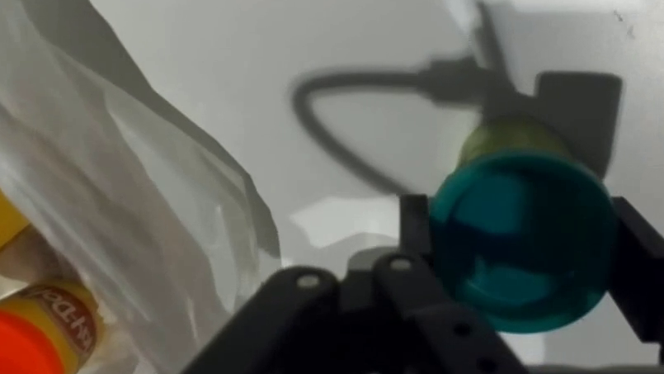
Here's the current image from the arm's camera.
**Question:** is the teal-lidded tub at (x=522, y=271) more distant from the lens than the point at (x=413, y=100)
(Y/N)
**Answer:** N.

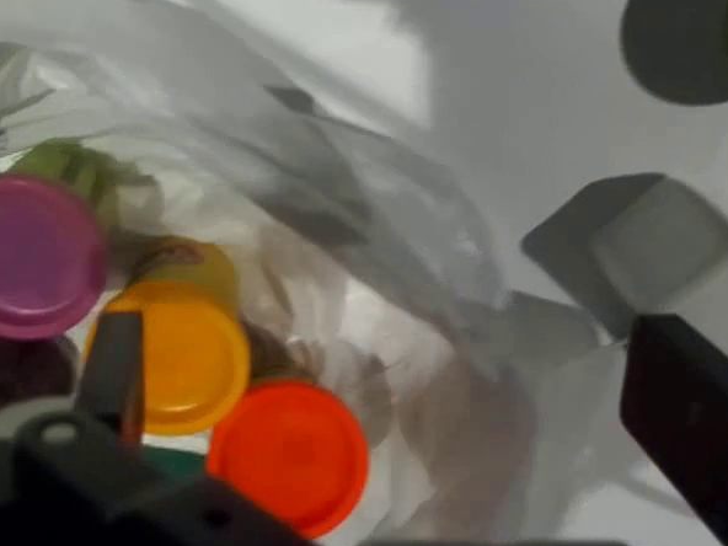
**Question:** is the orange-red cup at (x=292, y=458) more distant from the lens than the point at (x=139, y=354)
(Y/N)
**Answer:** Y.

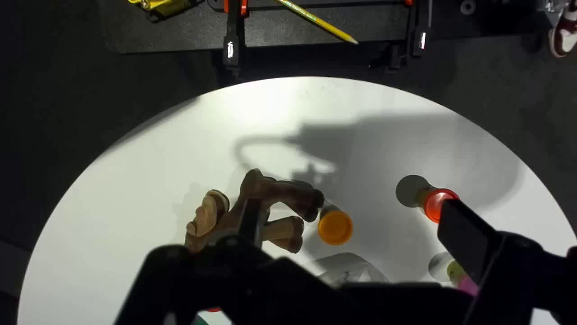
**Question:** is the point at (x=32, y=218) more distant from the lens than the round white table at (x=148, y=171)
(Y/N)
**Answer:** Y.

